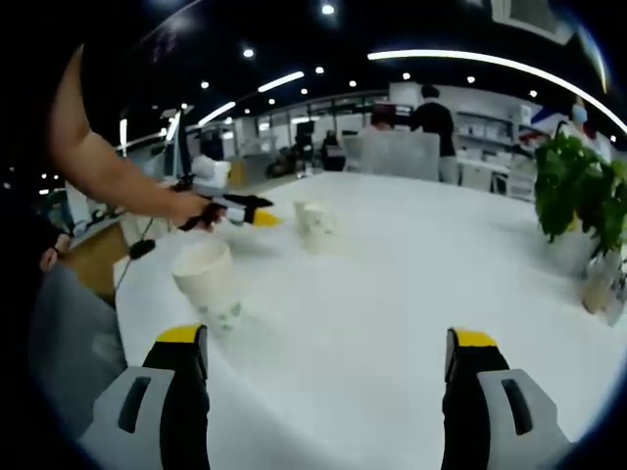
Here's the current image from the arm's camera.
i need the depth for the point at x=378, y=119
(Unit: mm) 2378
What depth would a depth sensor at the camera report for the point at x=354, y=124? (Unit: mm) 5035
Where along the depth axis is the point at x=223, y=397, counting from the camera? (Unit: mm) 143
